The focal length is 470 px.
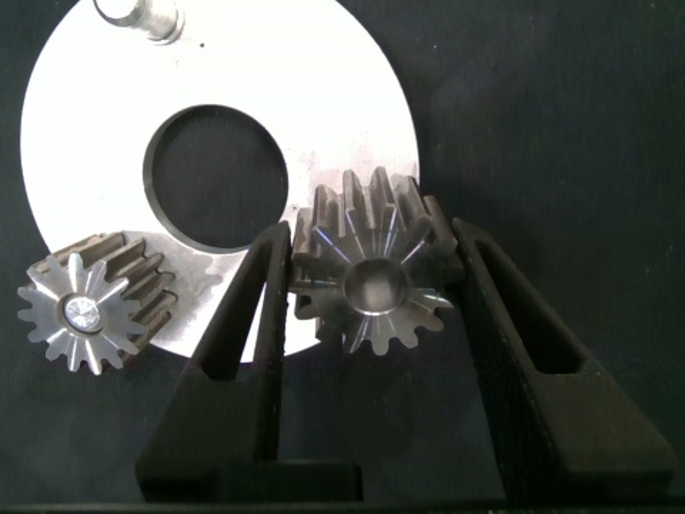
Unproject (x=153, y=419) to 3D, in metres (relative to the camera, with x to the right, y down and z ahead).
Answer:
(-0.080, 0.068, 0.192)

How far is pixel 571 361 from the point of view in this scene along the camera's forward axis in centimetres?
8.1

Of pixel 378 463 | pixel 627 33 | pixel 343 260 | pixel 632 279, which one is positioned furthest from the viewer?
pixel 378 463

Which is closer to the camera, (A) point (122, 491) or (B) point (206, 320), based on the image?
(B) point (206, 320)

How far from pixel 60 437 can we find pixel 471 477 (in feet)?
0.582

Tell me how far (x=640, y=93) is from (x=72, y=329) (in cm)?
19.5

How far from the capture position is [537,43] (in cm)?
14.7

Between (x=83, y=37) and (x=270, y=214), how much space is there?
0.080 meters

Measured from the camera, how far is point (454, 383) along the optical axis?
0.596ft

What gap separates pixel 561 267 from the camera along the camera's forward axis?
167 mm

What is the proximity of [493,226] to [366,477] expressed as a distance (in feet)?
0.387

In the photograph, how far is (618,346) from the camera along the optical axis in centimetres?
17.4

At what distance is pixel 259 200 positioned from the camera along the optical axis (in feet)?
0.534

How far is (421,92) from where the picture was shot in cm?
15.2

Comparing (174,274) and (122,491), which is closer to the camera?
(174,274)

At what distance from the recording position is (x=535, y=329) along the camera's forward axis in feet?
0.295

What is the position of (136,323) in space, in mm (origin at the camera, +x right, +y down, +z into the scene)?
(-64, 21, 142)

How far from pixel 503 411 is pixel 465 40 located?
0.379 feet

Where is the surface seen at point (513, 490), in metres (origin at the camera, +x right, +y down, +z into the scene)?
(0.030, 0.041, 0.081)

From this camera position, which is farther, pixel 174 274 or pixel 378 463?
pixel 378 463

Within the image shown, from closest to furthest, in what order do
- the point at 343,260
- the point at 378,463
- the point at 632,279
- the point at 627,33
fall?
the point at 343,260 < the point at 627,33 < the point at 632,279 < the point at 378,463

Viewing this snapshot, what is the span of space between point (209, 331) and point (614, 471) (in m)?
0.066

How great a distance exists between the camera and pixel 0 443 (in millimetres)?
199
